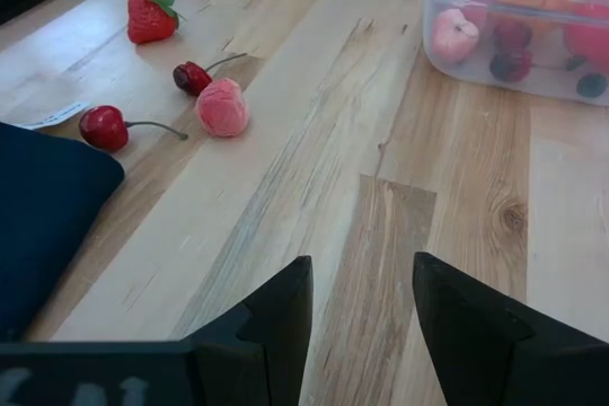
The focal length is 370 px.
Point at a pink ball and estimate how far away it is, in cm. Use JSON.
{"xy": [222, 108], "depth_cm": 19.7}
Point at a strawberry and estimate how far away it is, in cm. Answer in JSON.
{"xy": [161, 24], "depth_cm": 26.2}
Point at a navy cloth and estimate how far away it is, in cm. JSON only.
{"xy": [42, 181], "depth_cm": 16.7}
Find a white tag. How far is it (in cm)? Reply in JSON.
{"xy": [46, 122], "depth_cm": 20.6}
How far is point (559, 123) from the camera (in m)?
0.22
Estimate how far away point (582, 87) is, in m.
0.22
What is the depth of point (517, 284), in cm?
15.4
